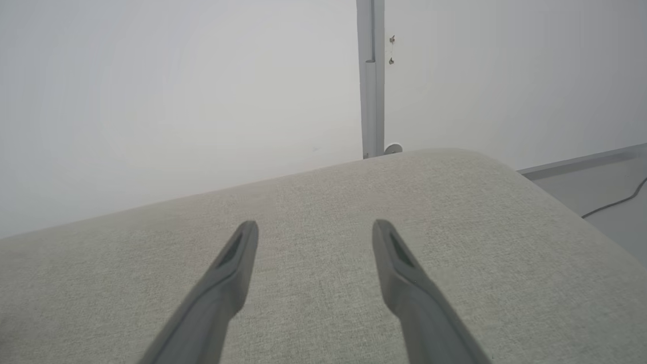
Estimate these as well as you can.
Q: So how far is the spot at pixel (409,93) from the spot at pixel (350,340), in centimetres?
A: 52.4 centimetres.
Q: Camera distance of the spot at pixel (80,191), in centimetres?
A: 50.0 centimetres.
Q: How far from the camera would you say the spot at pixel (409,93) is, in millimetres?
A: 601 millimetres.
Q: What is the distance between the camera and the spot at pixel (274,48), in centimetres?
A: 45.6 centimetres.
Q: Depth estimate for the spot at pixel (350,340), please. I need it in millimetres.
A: 203 millimetres.
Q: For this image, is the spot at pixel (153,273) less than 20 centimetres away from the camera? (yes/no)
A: No.
